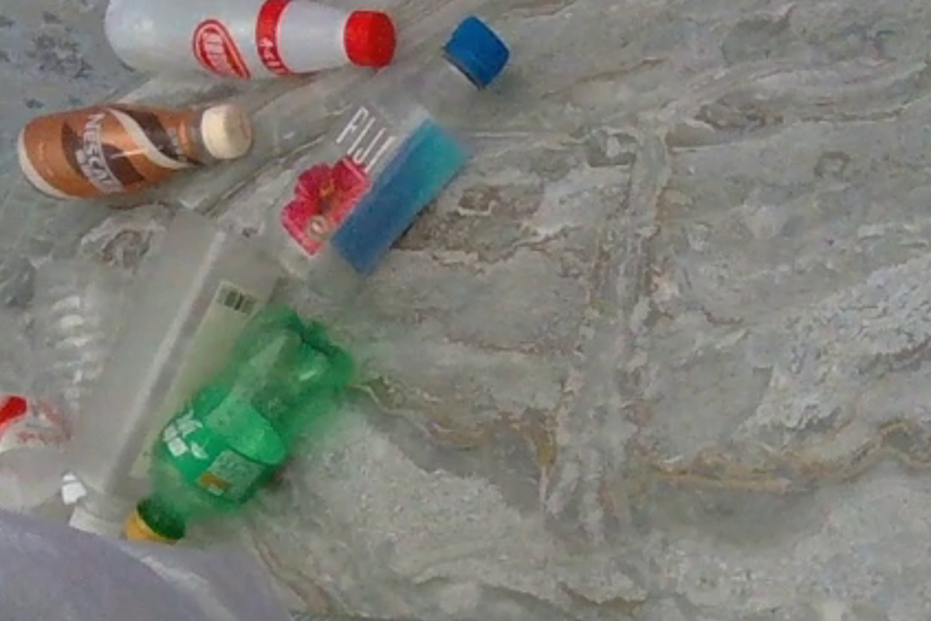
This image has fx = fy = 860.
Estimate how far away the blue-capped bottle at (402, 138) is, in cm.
43.7
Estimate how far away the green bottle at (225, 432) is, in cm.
45.0
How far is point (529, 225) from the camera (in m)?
0.44
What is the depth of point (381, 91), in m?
0.51
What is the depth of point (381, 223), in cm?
46.3
